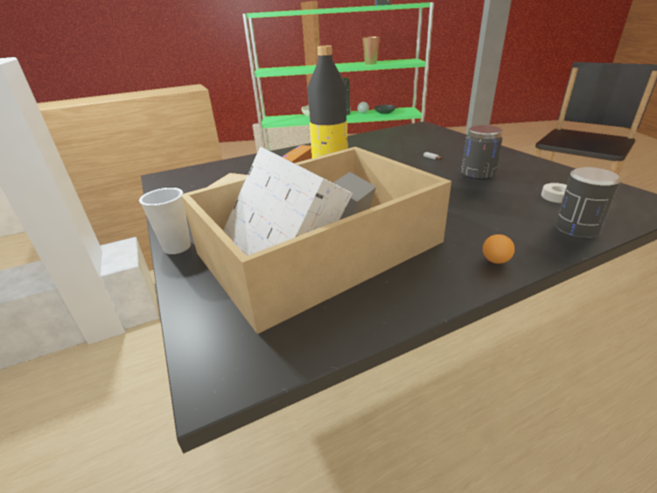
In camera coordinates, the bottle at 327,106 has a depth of 81.2 cm.
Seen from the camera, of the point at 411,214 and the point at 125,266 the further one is the point at 125,266.
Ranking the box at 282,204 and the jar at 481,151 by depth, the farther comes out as the jar.
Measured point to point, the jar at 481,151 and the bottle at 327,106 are 38.3 cm apart.
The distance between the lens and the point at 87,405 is 135.4 cm.
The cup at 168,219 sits 65.3 cm from the camera.
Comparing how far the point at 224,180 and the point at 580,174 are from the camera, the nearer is the point at 580,174.
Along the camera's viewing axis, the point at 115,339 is 163.2 cm out.
